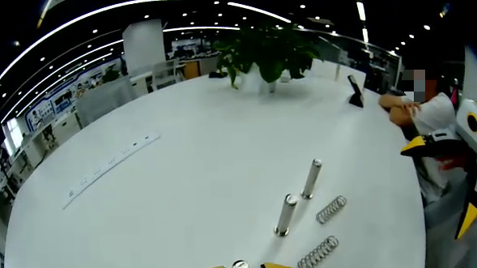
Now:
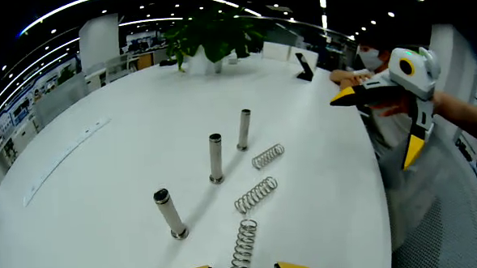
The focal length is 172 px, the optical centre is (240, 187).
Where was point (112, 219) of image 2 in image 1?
[165, 256]
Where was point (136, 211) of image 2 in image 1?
[193, 254]
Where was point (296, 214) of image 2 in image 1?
out of view
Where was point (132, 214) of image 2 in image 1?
[188, 256]
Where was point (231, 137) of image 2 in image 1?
[293, 178]
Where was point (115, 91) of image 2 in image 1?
[163, 100]
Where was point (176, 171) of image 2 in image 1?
[237, 214]
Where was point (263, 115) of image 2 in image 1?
[323, 152]
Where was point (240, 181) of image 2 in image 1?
[302, 234]
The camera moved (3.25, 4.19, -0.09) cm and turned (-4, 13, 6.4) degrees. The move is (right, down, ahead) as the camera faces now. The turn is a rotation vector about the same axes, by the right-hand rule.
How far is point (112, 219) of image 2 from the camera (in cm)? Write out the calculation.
Match in image 1: (165, 256)
Lens distortion: too large to triangulate
Depth ≈ 15.3 cm
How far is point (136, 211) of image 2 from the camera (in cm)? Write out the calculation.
Match in image 1: (193, 254)
Lens distortion: too large to triangulate
Depth ≈ 16.3 cm
